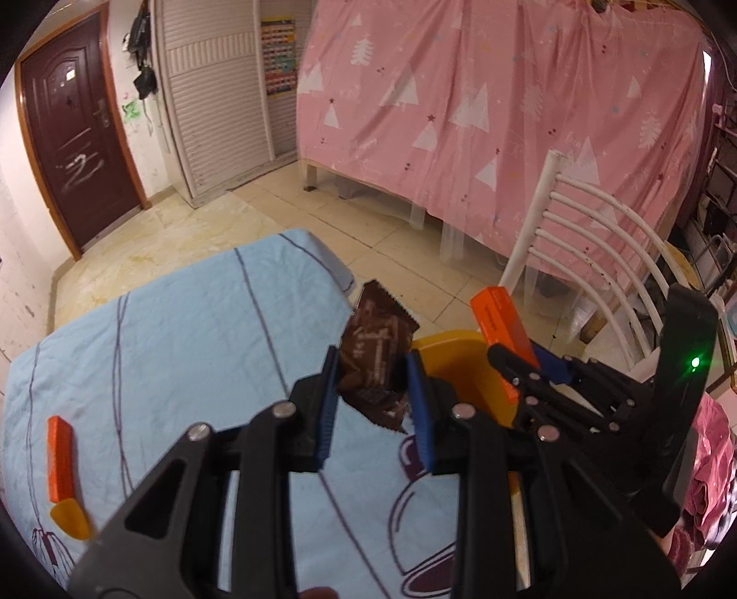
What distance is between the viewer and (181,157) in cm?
146.6

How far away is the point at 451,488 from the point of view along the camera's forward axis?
0.481 feet

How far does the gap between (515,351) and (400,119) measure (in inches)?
51.84

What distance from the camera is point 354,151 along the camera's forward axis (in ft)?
4.629

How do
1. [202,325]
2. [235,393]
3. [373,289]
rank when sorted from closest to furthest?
[373,289] < [235,393] < [202,325]

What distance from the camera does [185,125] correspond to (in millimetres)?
1348

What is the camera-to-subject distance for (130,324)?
220 mm

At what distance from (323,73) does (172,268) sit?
1.409 m

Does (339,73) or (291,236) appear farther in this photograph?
(339,73)

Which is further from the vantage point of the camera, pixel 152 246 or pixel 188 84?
pixel 152 246

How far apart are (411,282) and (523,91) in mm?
1003

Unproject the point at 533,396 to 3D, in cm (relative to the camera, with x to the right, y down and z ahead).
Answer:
(9.2, 6.1, 13.7)

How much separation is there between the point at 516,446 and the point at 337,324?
185mm

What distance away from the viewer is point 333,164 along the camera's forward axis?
1.549m

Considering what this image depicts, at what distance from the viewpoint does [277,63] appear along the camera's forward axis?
158.8cm

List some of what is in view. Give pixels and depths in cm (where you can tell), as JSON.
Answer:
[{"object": "orange stick", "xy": [60, 455]}, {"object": "blue-sheeted bench", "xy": [184, 332], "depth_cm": 22.1}, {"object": "brown wrapper", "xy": [376, 349], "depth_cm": 11.3}]

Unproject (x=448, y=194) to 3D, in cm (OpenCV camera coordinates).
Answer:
(34.0, -43.4, 119.3)

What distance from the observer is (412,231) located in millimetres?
1567
